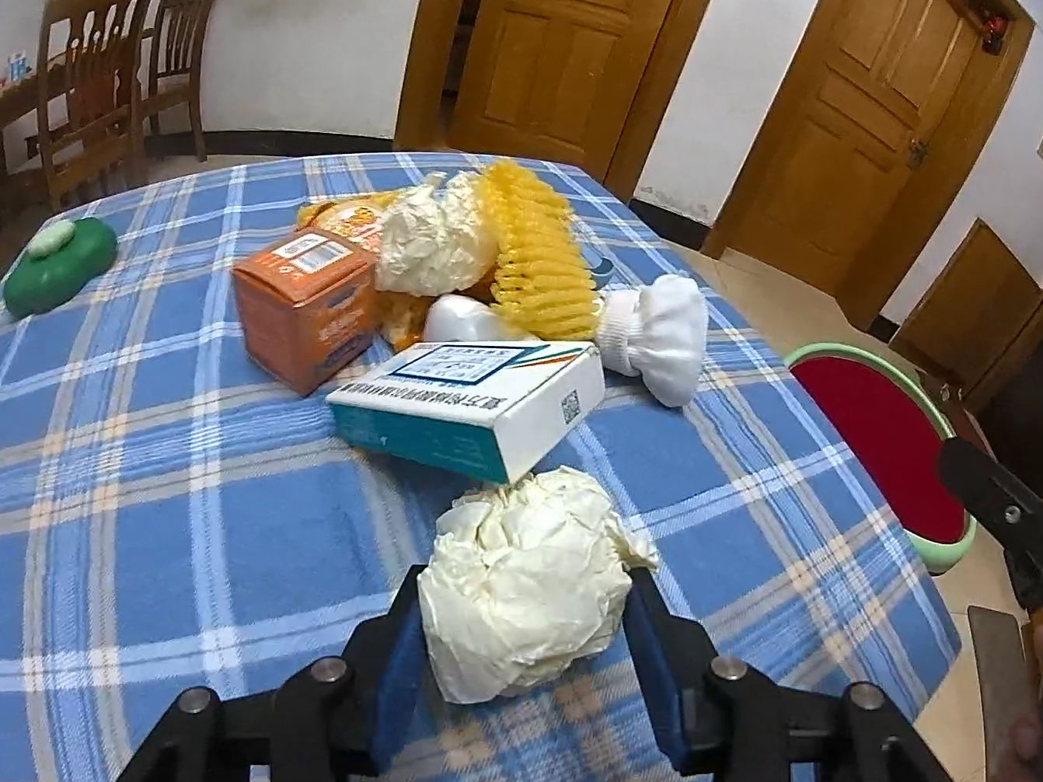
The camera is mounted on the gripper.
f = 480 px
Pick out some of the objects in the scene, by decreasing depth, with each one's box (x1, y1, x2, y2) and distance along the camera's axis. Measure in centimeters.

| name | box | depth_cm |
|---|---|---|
| green plastic object | [784, 342, 977, 576] | 24.6 |
| orange snack bag | [310, 201, 382, 254] | 20.6 |
| white cloth glove | [594, 274, 708, 407] | 20.4 |
| white cloth glove | [376, 173, 497, 296] | 17.7 |
| yellow corrugated sponge | [478, 159, 597, 340] | 17.4 |
| orange box | [232, 227, 377, 395] | 14.8 |
| white and teal box | [326, 341, 605, 484] | 11.4 |
| white cloth glove | [418, 467, 658, 703] | 9.9 |

